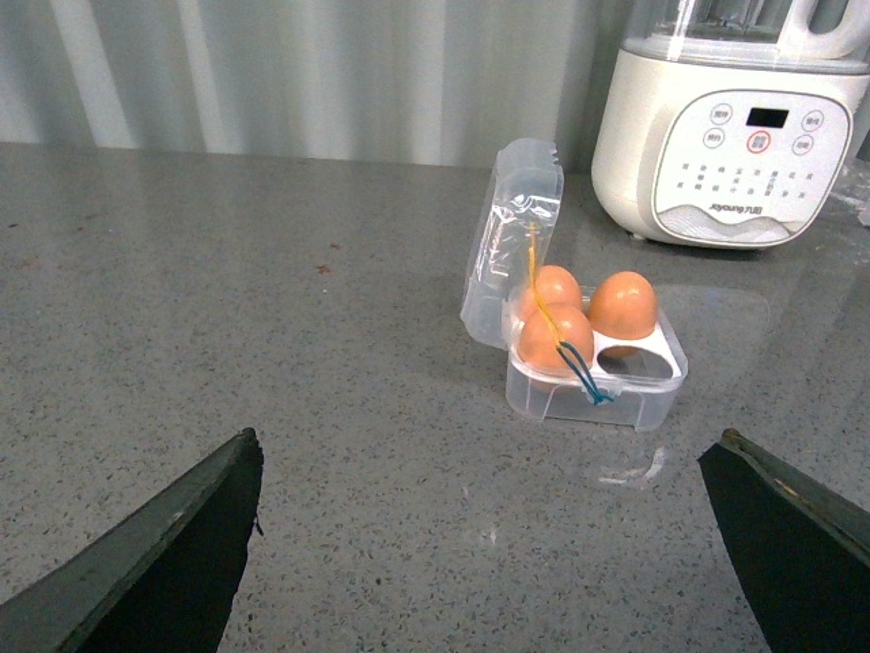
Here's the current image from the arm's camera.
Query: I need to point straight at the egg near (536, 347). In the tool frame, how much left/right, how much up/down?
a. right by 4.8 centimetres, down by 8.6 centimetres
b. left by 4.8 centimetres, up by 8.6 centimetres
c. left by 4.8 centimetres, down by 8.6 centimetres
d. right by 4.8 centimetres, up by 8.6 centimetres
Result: a
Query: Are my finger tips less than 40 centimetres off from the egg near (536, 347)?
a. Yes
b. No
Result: a
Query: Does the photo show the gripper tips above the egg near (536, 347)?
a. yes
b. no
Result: b
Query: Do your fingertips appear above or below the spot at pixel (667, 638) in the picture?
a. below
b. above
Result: b
